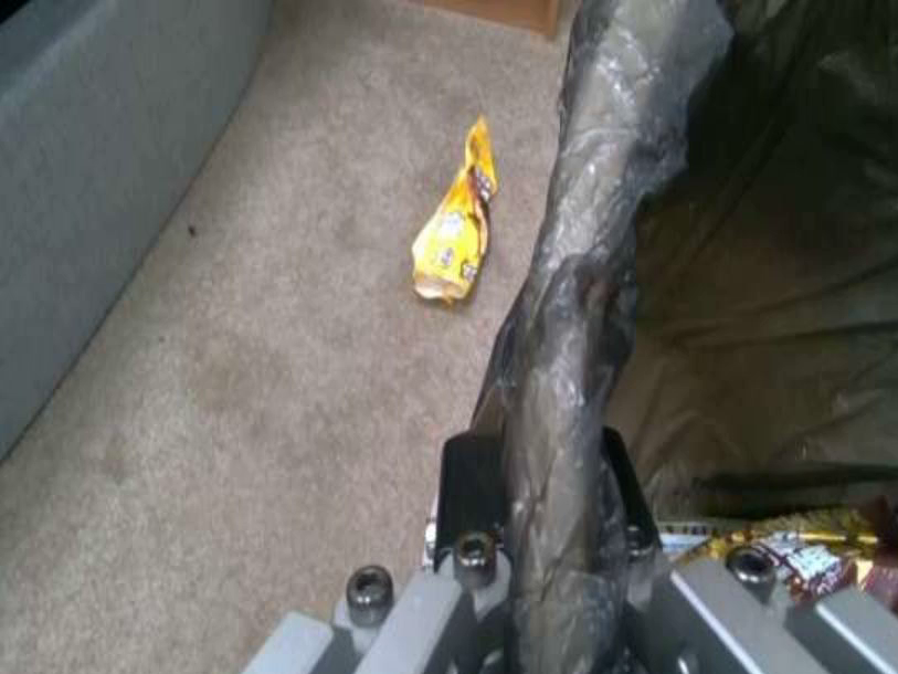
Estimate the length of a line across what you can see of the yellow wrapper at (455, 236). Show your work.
Actual size ≈ 16.3 cm
Opposite edges: (426, 297), (493, 161)
Size in the image = √((493 - 426)² + (297 - 161)²) = 152 px
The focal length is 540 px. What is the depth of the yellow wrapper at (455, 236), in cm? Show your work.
Depth = focal length × actual size / size in the image = 540 × 16.3 / 152 = 57.9 cm
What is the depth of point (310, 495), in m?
0.467
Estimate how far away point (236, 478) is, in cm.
46.9
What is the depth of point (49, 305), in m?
0.454
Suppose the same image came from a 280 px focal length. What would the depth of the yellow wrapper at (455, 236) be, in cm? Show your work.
Depth = focal length × actual size / size in the image = 280 × 16.3 / 152 = 30.0 cm
